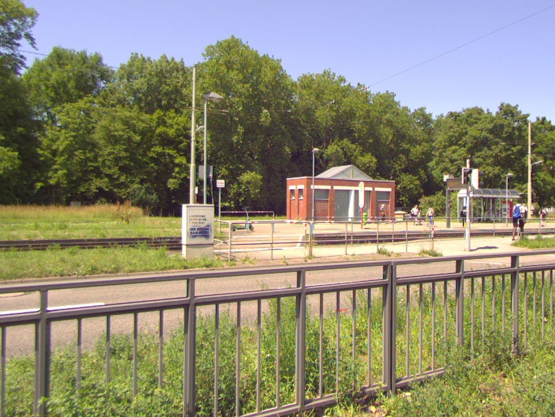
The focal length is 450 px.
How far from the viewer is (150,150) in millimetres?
50707

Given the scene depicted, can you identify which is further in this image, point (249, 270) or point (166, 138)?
point (166, 138)

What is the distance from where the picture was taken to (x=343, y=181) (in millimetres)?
34031

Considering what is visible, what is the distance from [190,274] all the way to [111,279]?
5.50 ft

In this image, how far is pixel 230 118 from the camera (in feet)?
211

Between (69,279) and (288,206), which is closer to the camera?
(69,279)

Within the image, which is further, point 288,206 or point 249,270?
point 288,206

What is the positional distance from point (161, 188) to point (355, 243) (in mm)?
39879

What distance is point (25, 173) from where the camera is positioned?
44.7m

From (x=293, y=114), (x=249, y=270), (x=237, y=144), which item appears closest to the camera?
(x=249, y=270)

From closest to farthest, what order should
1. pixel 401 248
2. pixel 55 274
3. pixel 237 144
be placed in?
pixel 55 274, pixel 401 248, pixel 237 144

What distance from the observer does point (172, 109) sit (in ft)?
195

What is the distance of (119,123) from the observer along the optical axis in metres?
48.3

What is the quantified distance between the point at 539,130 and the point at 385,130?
23259 millimetres

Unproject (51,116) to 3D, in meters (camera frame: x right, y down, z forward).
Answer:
(-32.45, -12.75, 66.02)

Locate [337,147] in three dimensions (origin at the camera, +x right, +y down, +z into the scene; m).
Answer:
(9.17, -9.00, 67.83)

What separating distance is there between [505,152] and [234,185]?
36.3 m

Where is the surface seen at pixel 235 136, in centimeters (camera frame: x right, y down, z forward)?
(-492, -823, 5381)

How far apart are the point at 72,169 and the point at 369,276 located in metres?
49.0

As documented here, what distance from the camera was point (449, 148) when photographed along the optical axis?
62408 mm

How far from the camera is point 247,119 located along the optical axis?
179 ft

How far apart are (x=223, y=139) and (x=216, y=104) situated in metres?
5.01

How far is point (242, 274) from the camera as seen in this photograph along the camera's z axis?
10315 millimetres
